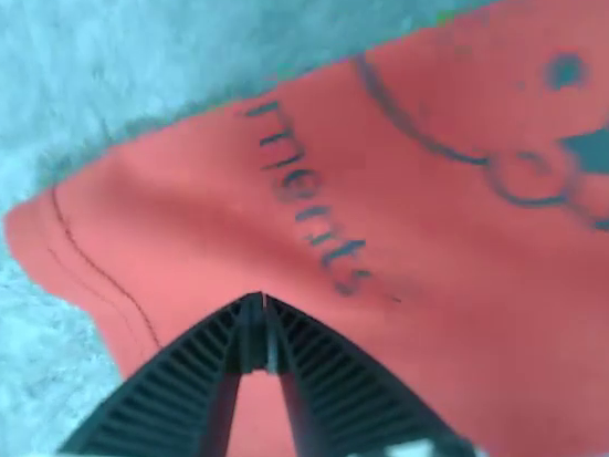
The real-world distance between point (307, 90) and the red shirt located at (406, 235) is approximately five centimetres.
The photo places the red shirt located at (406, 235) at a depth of fifteen centimetres.
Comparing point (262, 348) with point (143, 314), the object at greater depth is point (143, 314).
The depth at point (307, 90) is fifteen centimetres.
